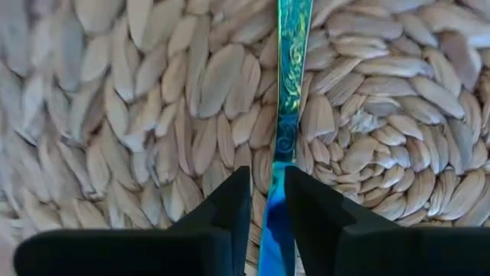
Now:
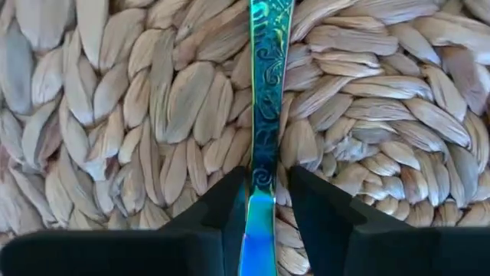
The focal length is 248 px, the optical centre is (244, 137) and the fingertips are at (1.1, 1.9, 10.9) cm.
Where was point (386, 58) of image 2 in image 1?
[392, 41]
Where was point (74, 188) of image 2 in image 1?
[114, 160]
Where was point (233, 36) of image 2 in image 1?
[262, 21]
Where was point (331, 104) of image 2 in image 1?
[345, 82]
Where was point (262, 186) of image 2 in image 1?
[284, 153]
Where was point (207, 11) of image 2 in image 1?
[240, 0]
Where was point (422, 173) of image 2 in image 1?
[424, 143]
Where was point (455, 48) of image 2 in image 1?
[450, 33]
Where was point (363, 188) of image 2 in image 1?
[373, 158]
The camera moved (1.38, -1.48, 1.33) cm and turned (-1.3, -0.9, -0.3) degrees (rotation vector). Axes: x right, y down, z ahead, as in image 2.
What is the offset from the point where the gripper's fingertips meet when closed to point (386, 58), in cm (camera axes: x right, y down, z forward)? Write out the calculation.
Match in image 1: (392, 41)
Lens distortion: small
With the camera's turn undone = (392, 41) rotated by (1.3, 0.9, 0.3) degrees = (399, 34)
Shift in y = 34 - 58 = -24 px
Pixels from centre = 34 - 137 = -103 px
Depth = (focal length * move down - pixels from centre * move ahead) / shift = (248 * (-1.48) - (-103) * 1.33) / (-24) = (-367.04 - (-136.99)) / (-24) = -230.05 / (-24) = 9.6 cm
Right of the camera = (x - centre x) * depth / focal length = (386 - 244) * 9.6 / 248 = 5.5 cm
Down from the camera = (y - centre y) * depth / focal length = (58 - 137) * 9.6 / 248 = -3.1 cm
Offset = (right, down, depth) - fingertips = (5.5, -3.1, 9.6) - (1.1, 1.9, 10.9) = (4.4, -5.0, -1.3) cm
If I closed now, would that point be between the fingertips? no
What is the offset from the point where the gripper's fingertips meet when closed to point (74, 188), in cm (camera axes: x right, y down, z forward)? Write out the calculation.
Match in image 1: (114, 160)
Lens distortion: small
With the camera's turn undone = (114, 160) rotated by (1.3, 0.9, 0.3) degrees = (119, 154)
Shift in x = 119 - 74 = 45 px
Pixels from centre = 119 - 244 = -125 px
Depth = (focal length * move right - pixels from centre * move ahead) / shift = (248 * 1.38 - (-125) * 1.33) / 45 = (342.24 - (-166.25)) / 45 = 508.49 / 45 = 11.3 cm
Right of the camera = (x - centre x) * depth / focal length = (74 - 244) * 11.3 / 248 = -7.7 cm
Down from the camera = (y - centre y) * depth / focal length = (188 - 137) * 11.3 / 248 = 2.3 cm
Offset = (right, down, depth) - fingertips = (-7.7, 2.3, 11.3) - (1.1, 1.9, 10.9) = (-8.8, 0.4, 0.4) cm
If I closed now, would that point be between the fingertips? no
